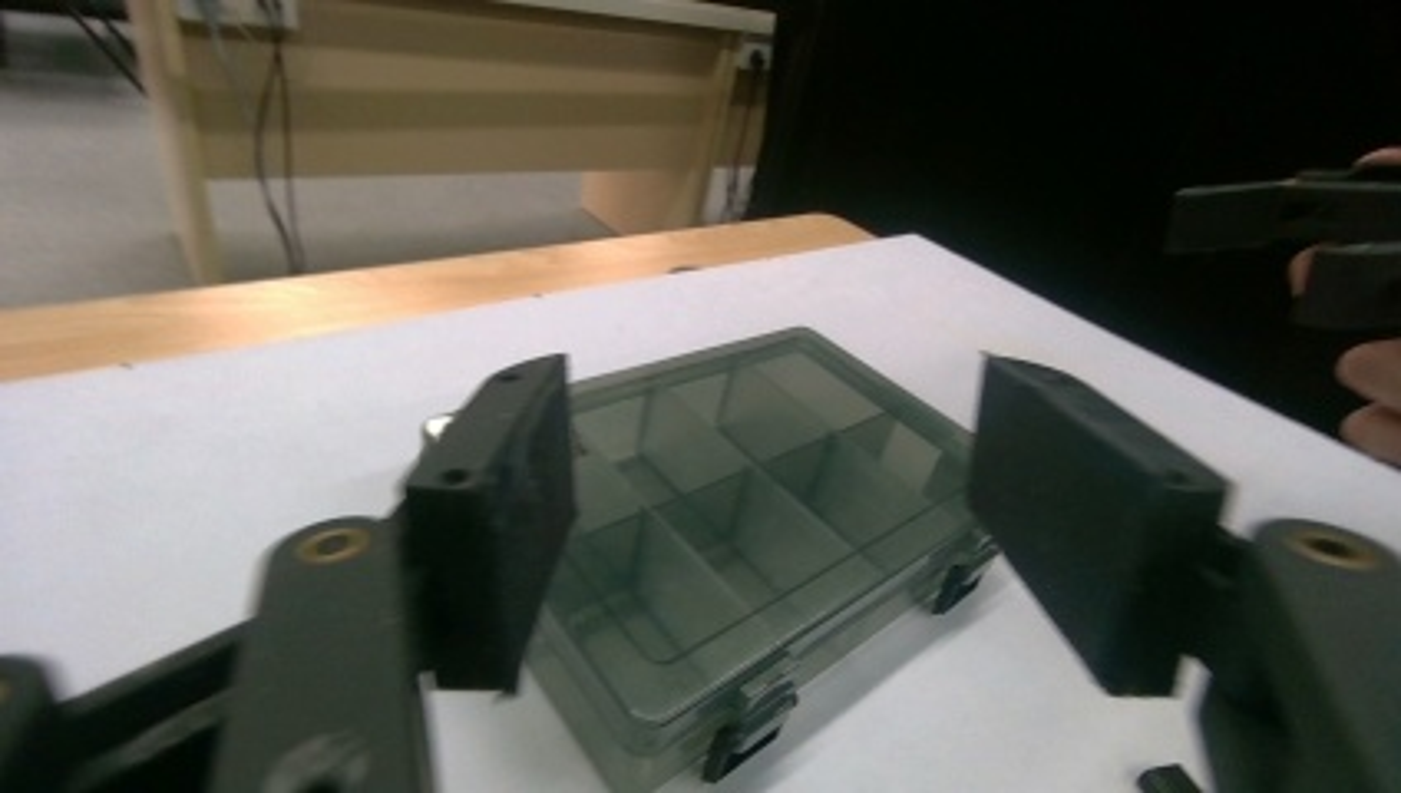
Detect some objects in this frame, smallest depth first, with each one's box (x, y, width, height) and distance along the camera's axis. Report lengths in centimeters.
1. wooden desk: [0, 218, 1401, 575]; 24.8 cm
2. clear plastic compartment box: [529, 330, 466, 460]; 27.1 cm
3. wooden desk: [0, 215, 872, 165]; 34.0 cm
4. wooden desk: [129, 0, 644, 284]; 175.9 cm

